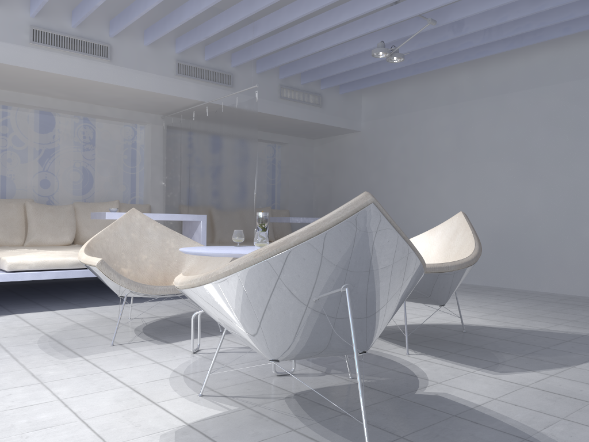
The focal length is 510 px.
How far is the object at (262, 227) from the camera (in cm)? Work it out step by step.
Opposite edges: (261, 211), (261, 247)
Actual size: about 18.1 cm
Size in the image = 247 - 211 = 36 px
Distance from the camera = focal length * actual size / size in the image = 510 * 18.1 / 36 = 256.4 cm
